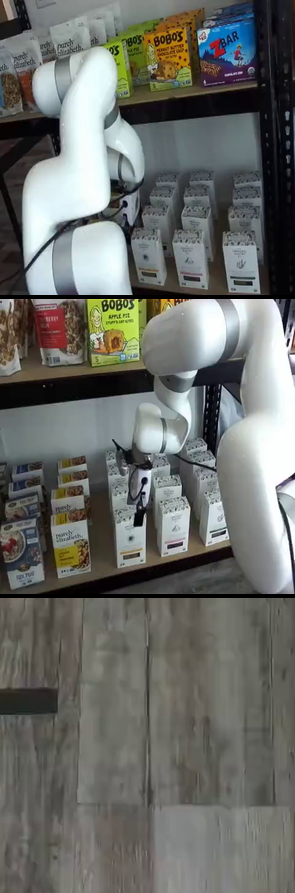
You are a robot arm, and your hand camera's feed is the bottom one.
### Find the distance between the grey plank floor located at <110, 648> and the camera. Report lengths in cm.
51

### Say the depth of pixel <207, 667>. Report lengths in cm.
51

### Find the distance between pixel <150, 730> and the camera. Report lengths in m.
0.50

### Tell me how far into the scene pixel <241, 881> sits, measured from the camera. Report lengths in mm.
493

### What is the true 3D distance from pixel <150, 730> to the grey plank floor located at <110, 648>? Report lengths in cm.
7

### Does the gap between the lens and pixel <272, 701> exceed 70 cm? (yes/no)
no

